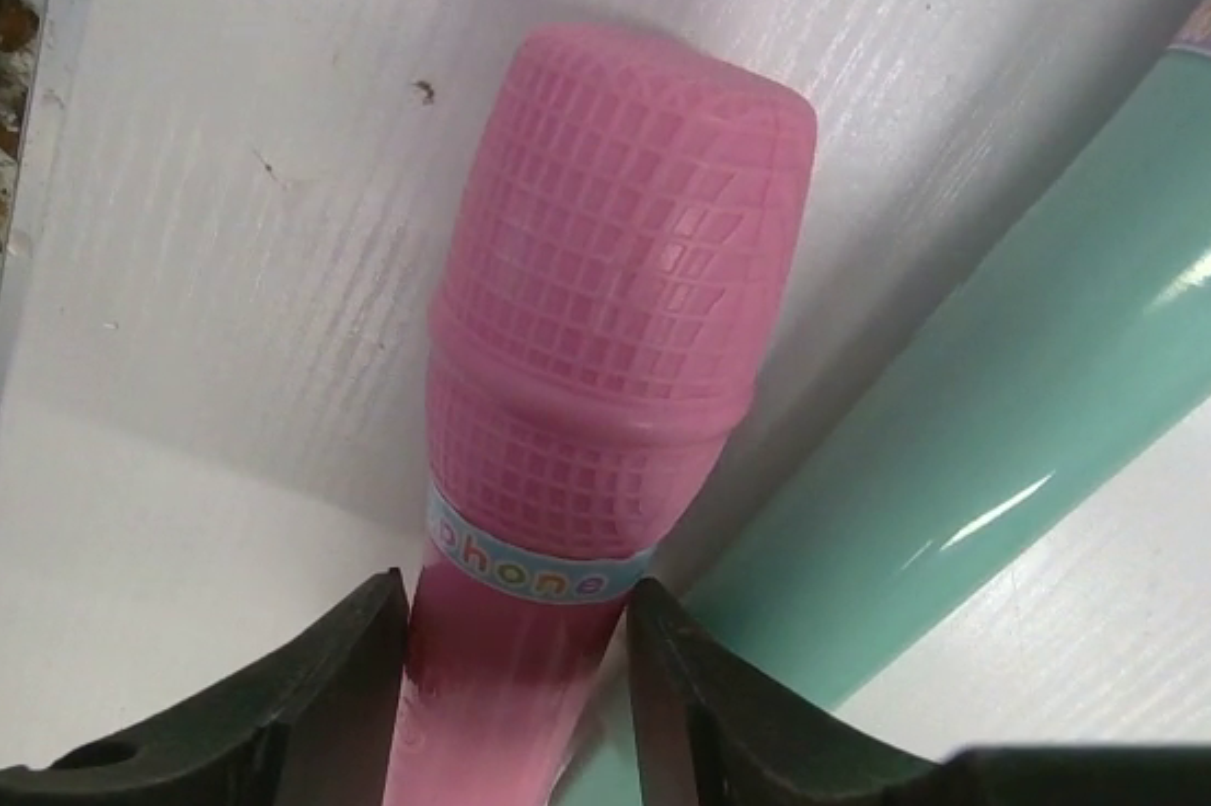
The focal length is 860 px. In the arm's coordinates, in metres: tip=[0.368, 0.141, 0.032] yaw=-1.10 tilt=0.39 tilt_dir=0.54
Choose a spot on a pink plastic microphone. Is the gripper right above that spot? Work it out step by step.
Pink plastic microphone: at (603, 312)
Spot straight below the gripper: (516, 595)
Error right in the image: about 0.012 m
Error up in the image: about 0.059 m
Image right, in the arm's axes = (cos(yaw), sin(yaw)) = (cos(-1.10), sin(-1.10)) = (0.454, -0.891)
Image up, in the arm's axes = (-sin(yaw), cos(yaw)) = (0.891, 0.454)
Move = error right * image right + error up * image up = 0.012 * (0.454, -0.891) + 0.059 * (0.891, 0.454) = (0.058, 0.016) m
Target = tip + move = (0.368, 0.141) + (0.058, 0.016) = (0.426, 0.157) m
Length of the move = sqrt(0.058^2 + 0.016^2) = 0.060 m
Lined up (within 0.02 m)? 0.060 >= 0.02, so no
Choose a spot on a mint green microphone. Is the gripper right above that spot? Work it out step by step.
Mint green microphone: at (1100, 323)
Spot straight below the gripper: (516, 595)
Error right in the image: about 0.074 m
Error up in the image: about 0.054 m
Image right, in the arm's axes = (cos(yaw), sin(yaw)) = (cos(-1.10), sin(-1.10)) = (0.454, -0.891)
Image up, in the arm's axes = (-sin(yaw), cos(yaw)) = (0.891, 0.454)
Move = error right * image right + error up * image up = 0.074 * (0.454, -0.891) + 0.054 * (0.891, 0.454) = (0.082, -0.041) m
Target = tip + move = (0.368, 0.141) + (0.082, -0.041) = (0.450, 0.100) m
Length of the move = sqrt(0.082^2 + (-0.041)^2) = 0.092 m
Lined up (within 0.02 m)? 0.092 >= 0.02, so no
